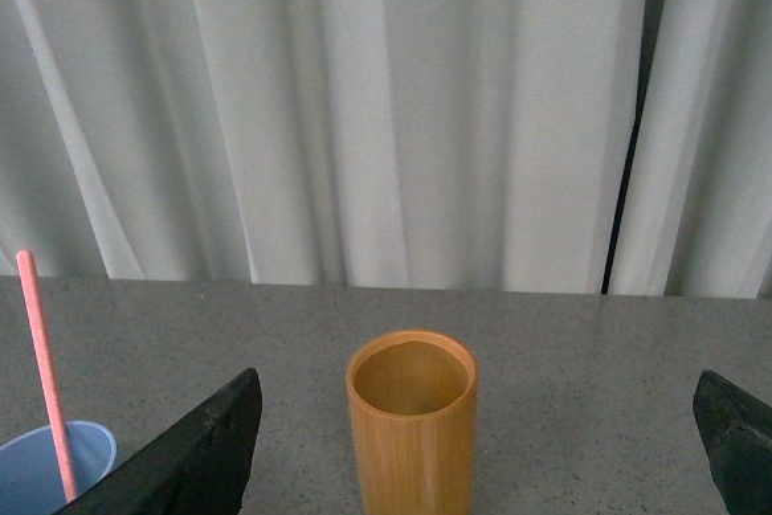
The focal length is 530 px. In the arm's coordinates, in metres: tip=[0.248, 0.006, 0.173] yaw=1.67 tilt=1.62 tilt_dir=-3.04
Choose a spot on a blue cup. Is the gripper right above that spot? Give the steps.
Blue cup: pixel (53, 473)
Spot straight below the gripper: below the image
Error right in the image ≈ -0.248 m
Error up in the image ≈ 0.152 m
Image right, in the arm's axes = (cos(yaw), sin(yaw)) = (cos(1.67), sin(1.67)) = (-0.099, 0.995)
Image up, in the arm's axes = (-sin(yaw), cos(yaw)) = (-0.995, -0.099)
Move = error right * image right + error up * image up = -0.248 * (-0.099, 0.995) + 0.152 * (-0.995, -0.099) = (-0.127, -0.262) m
Target = tip + move = (0.248, 0.006) + (-0.127, -0.262) = (0.121, -0.256) m
Distance to move = sqrt((-0.127)^2 + (-0.262)^2) = 0.291 m
Lined up (within 0.02 m)? 0.291 >= 0.02, so no
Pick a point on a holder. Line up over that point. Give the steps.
Holder: pixel (412, 438)
Spot straight below the gripper: below the image
Error right in the image ≈ -0.020 m
Error up in the image ≈ 0.143 m
Image right, in the arm's axes = (cos(yaw), sin(yaw)) = (cos(1.67), sin(1.67)) = (-0.099, 0.995)
Image up, in the arm's axes = (-sin(yaw), cos(yaw)) = (-0.995, -0.099)
Move = error right * image right + error up * image up = -0.020 * (-0.099, 0.995) + 0.143 * (-0.995, -0.099) = (-0.140, -0.034) m
Target = tip + move = (0.248, 0.006) + (-0.140, -0.034) = (0.108, -0.028) m
Distance to move = sqrt((-0.140)^2 + (-0.034)^2) = 0.144 m
Lined up to begin with (within 0.02 m)? 0.144 >= 0.02, so no
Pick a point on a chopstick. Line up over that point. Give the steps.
Chopstick: pixel (47, 371)
Spot straight below the gripper: below the image
Error right in the image ≈ -0.240 m
Error up in the image ≈ 0.171 m
Image right, in the arm's axes = (cos(yaw), sin(yaw)) = (cos(1.67), sin(1.67)) = (-0.099, 0.995)
Image up, in the arm's axes = (-sin(yaw), cos(yaw)) = (-0.995, -0.099)
Move = error right * image right + error up * image up = -0.240 * (-0.099, 0.995) + 0.171 * (-0.995, -0.099) = (-0.146, -0.256) m
Target = tip + move = (0.248, 0.006) + (-0.146, -0.256) = (0.102, -0.250) m
Distance to move = sqrt((-0.146)^2 + (-0.256)^2) = 0.295 m
Lined up to begin with (within 0.02 m)? 0.295 >= 0.02, so no
